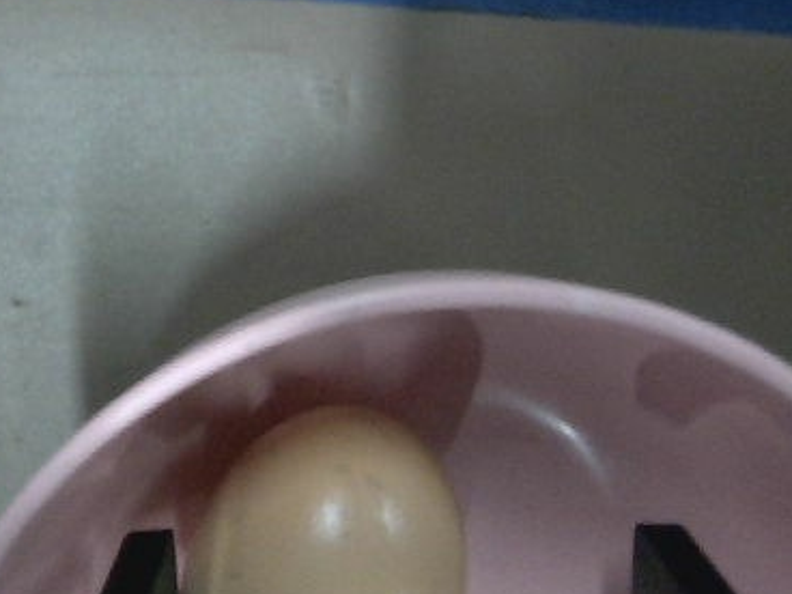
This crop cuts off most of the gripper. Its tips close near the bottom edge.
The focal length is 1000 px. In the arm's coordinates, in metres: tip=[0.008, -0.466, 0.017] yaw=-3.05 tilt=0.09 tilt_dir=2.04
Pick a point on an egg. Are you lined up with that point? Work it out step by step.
Egg: at (328, 545)
Where the gripper would land: (399, 571)
Gap right in the image ≈ -0.013 m
Gap up in the image ≈ 0.015 m
Image right, in the arm's axes = (cos(yaw), sin(yaw)) = (cos(-3.05), sin(-3.05)) = (-0.996, -0.091)
Image up, in the arm's axes = (-sin(yaw), cos(yaw)) = (0.091, -0.996)
Move = gap right · image right + gap up · image up = -0.013 · (-0.996, -0.091) + 0.015 · (0.091, -0.996) = (0.014, -0.014) m
Goal = tip + move = (0.008, -0.466) + (0.014, -0.014) = (0.022, -0.480) m
Distance to move = √(0.014² + (-0.014)²) = 0.01980 m
Lined up (within 0.02 m)? 0.01980 < 0.02, so yes
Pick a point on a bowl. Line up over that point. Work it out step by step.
Bowl: at (586, 414)
Where the gripper would land: (399, 571)
Gap right in the image ≈ 0.031 m
Gap up in the image ≈ 0.024 m
Image right, in the arm's axes = (cos(yaw), sin(yaw)) = (cos(-3.05), sin(-3.05)) = (-0.996, -0.091)
Image up, in the arm's axes = (-sin(yaw), cos(yaw)) = (0.091, -0.996)
Move = gap right · image right + gap up · image up = 0.031 · (-0.996, -0.091) + 0.024 · (0.091, -0.996) = (-0.029, -0.027) m
Goal = tip + move = (0.008, -0.466) + (-0.029, -0.027) = (-0.021, -0.493) m
Distance to move = √((-0.029)² + (-0.027)²) = 0.040 m
Lined up to begin with (within 0.02 m)? 0.040 ≥ 0.02, so no
